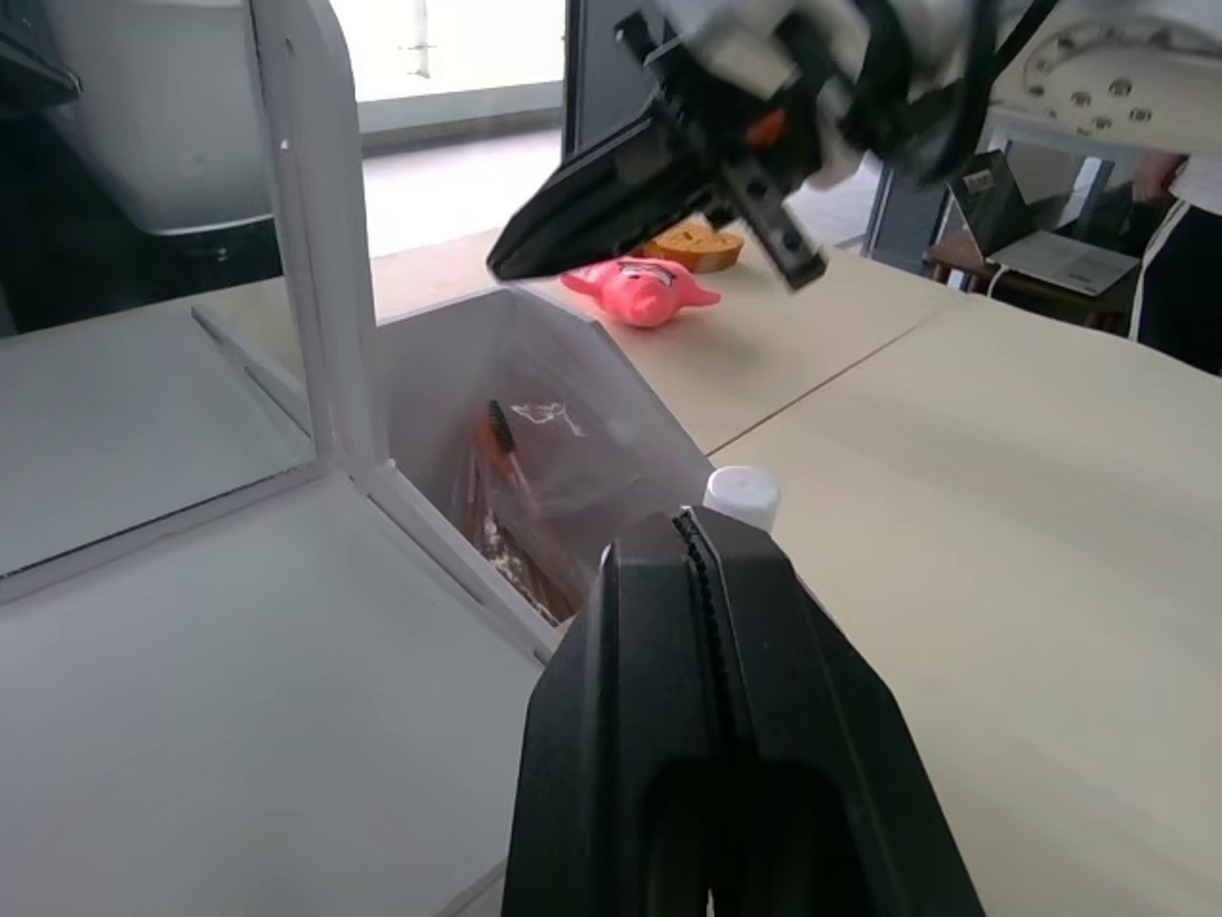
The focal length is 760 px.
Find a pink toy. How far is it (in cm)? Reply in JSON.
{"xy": [638, 291], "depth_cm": 54.8}
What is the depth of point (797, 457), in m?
0.46
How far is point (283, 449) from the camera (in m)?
0.20
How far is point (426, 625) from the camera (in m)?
0.18
